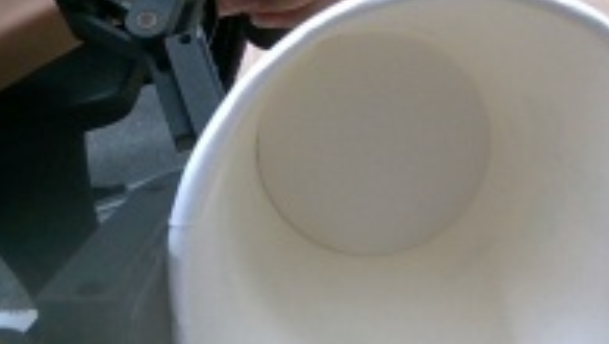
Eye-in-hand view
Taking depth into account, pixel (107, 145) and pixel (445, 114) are 170.7cm apart.
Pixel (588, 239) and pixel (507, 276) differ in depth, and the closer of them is pixel (588, 239).
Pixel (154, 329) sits 7.5cm from the camera.
